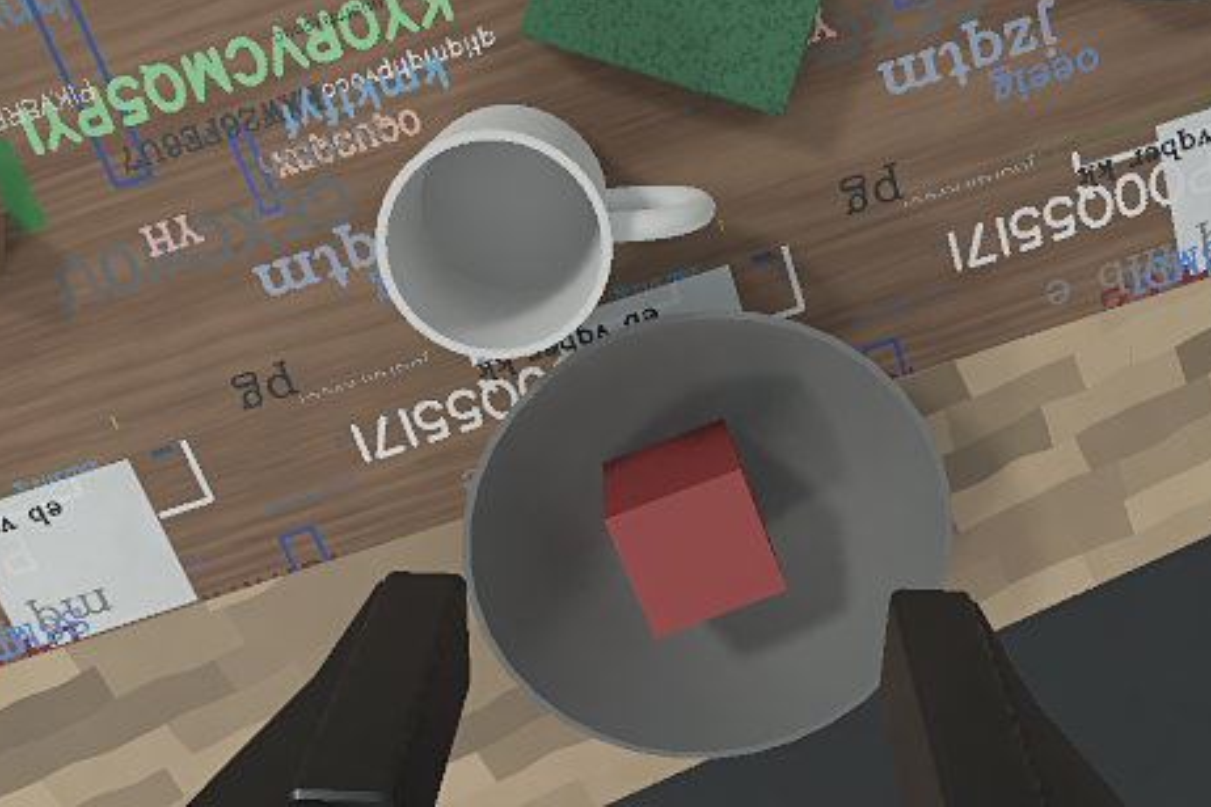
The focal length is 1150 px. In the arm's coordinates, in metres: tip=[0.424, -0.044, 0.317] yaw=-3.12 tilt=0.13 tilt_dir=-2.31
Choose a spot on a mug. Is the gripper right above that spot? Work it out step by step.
Mug: at (512, 231)
Going straight down, the gripper lands at: (612, 178)
Offset right in the picture: about -0.038 m
Offset up in the picture: about -0.021 m
Picture right, in the arm's axes = (cos(yaw), sin(yaw)) = (cos(-3.12), sin(-3.12)) = (-1.000, -0.022)
Picture up, in the arm's axes = (-sin(yaw), cos(yaw)) = (0.022, -1.000)
Move = offset right * picture right + offset up * picture up = -0.038 * (-1.000, -0.022) + (-0.021) * (0.022, -1.000) = (0.038, 0.022) m
Goal = tip + move = (0.424, -0.044) + (0.038, 0.022) = (0.462, -0.022) m
Distance to move = sqrt(0.038^2 + 0.022^2) = 0.044 m
Lined up (within 0.02 m)? 0.044 >= 0.02, so no
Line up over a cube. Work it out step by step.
Cube: at (688, 527)
Going straight down, the gripper lands at: (612, 178)
Offset right in the picture: about 0.027 m
Offset up in the picture: about -0.120 m
Picture right, in the arm's axes = (cos(yaw), sin(yaw)) = (cos(-3.12), sin(-3.12)) = (-1.000, -0.022)
Picture up, in the arm's axes = (-sin(yaw), cos(yaw)) = (0.022, -1.000)
Move = offset right * picture right + offset up * picture up = 0.027 * (-1.000, -0.022) + (-0.120) * (0.022, -1.000) = (-0.030, 0.119) m
Goal = tip + move = (0.424, -0.044) + (-0.030, 0.119) = (0.394, 0.075) m
Distance to move = sqrt((-0.030)^2 + 0.119^2) = 0.123 m
Lined up before the move (within 0.02 m)? 0.123 >= 0.02, so no
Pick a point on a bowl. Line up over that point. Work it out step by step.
Bowl: at (813, 493)
Going straight down, the gripper lands at: (612, 178)
Offset right in the picture: about 0.085 m
Offset up in the picture: about -0.130 m
Picture right, in the arm's axes = (cos(yaw), sin(yaw)) = (cos(-3.12), sin(-3.12)) = (-1.000, -0.022)
Picture up, in the arm's axes = (-sin(yaw), cos(yaw)) = (0.022, -1.000)
Move = offset right * picture right + offset up * picture up = 0.085 * (-1.000, -0.022) + (-0.130) * (0.022, -1.000) = (-0.088, 0.128) m
Goal = tip + move = (0.424, -0.044) + (-0.088, 0.128) = (0.336, 0.084) m
Distance to move = sqrt((-0.088)^2 + 0.128^2) = 0.155 m
Lined up before the move (within 0.02 m)? 0.155 >= 0.02, so no
